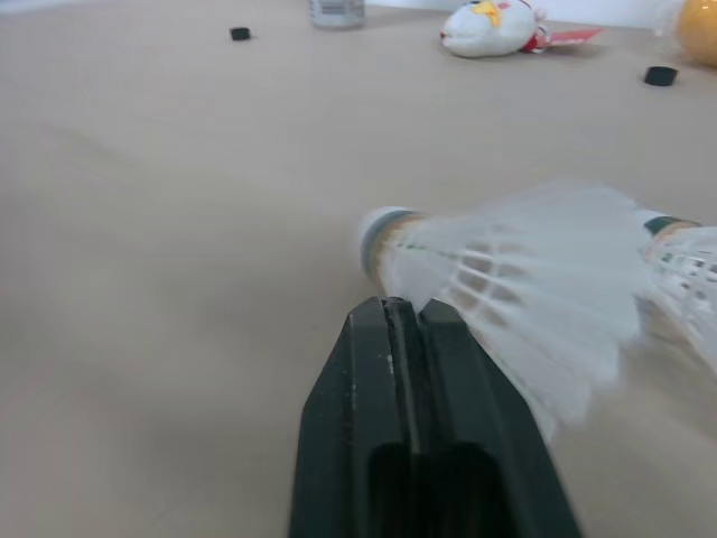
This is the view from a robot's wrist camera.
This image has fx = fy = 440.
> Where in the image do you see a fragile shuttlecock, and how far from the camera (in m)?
(504, 280), 0.120m
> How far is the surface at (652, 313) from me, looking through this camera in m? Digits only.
0.126
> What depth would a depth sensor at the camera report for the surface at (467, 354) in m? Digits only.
0.069
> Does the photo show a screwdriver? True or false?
false
